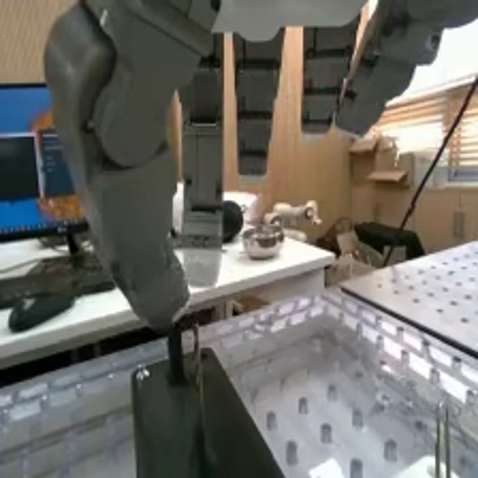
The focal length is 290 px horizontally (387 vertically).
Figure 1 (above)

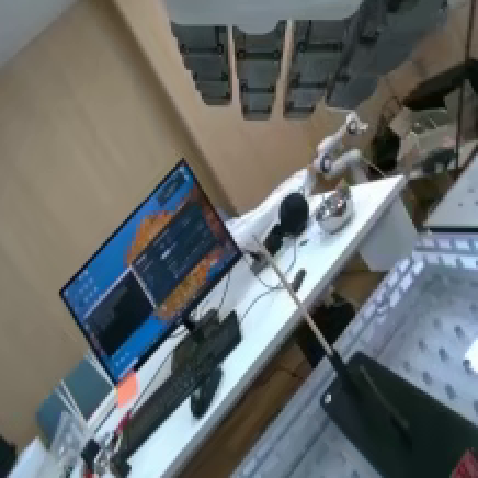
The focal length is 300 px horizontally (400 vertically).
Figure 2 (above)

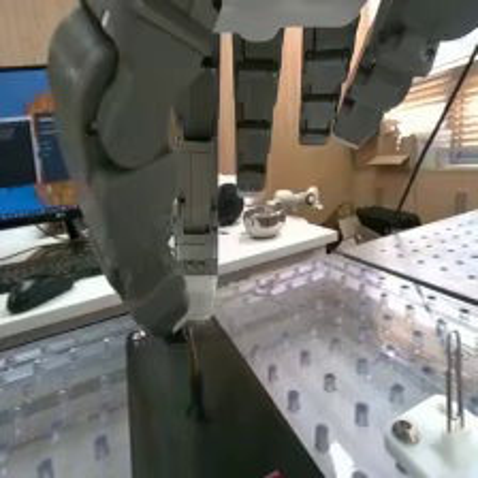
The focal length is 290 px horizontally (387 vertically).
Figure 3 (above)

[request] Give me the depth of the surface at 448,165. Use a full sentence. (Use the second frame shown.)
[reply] Looking through the camera, the surface at 448,165 is about 1.83 metres away.
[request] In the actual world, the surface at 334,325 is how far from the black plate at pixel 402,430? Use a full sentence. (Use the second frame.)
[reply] The distance separating the surface at 334,325 and the black plate at pixel 402,430 is roughly 0.82 metres.
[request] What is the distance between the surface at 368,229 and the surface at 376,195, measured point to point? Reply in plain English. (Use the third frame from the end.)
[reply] Straight-line distance, the surface at 368,229 to the surface at 376,195: 0.74 metres.
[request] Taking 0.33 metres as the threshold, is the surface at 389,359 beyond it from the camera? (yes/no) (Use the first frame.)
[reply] No
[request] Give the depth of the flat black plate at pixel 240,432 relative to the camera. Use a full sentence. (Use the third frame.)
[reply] The camera is separated from the flat black plate at pixel 240,432 by 0.13 metres.
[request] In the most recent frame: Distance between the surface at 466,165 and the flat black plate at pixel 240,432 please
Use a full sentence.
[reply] The Euclidean distance from the surface at 466,165 to the flat black plate at pixel 240,432 measures 2.89 metres.
